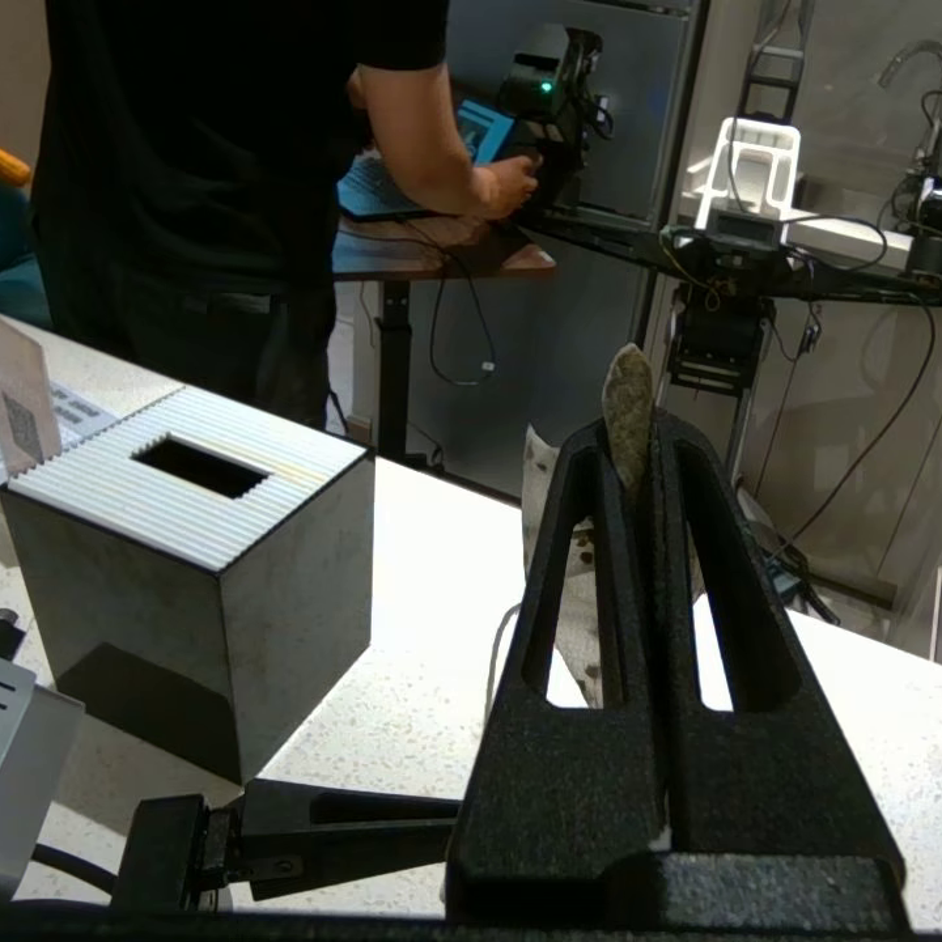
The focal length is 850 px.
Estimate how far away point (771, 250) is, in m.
1.25
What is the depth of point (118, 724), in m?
0.48
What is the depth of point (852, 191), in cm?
183.8
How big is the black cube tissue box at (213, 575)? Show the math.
True span ≈ 22.2 cm
Endpoints: (8, 480), (365, 646)
Span in the image = √((365 − 8)² + (646 − 480)²) = 394 px
